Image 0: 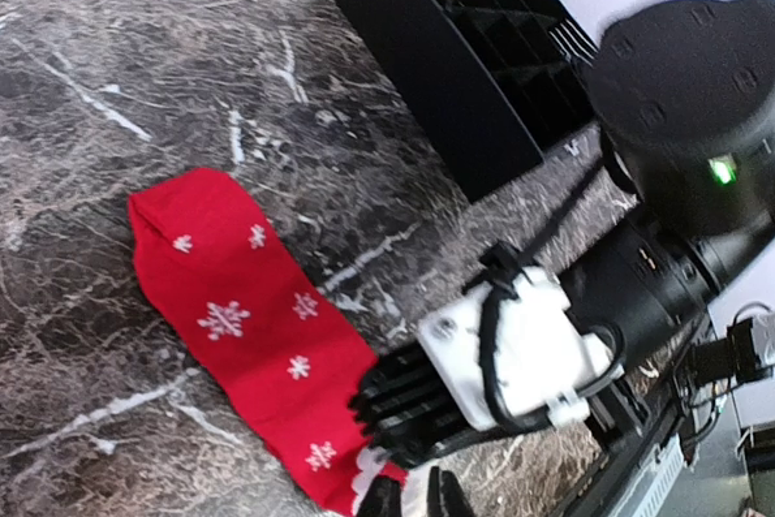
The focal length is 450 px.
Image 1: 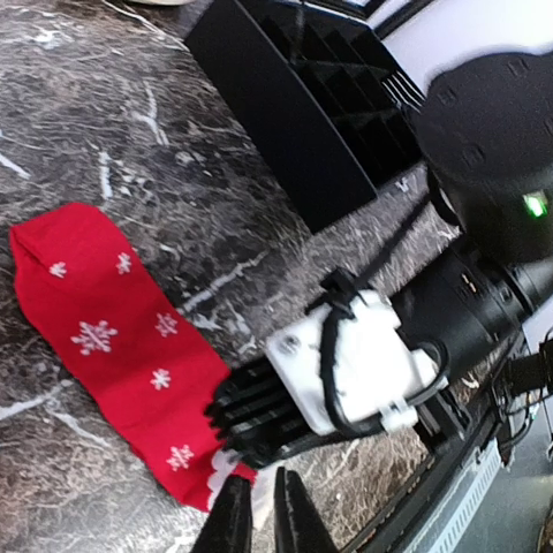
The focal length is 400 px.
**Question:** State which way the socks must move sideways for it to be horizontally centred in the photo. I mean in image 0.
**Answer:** Right

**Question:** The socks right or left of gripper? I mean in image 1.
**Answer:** Left

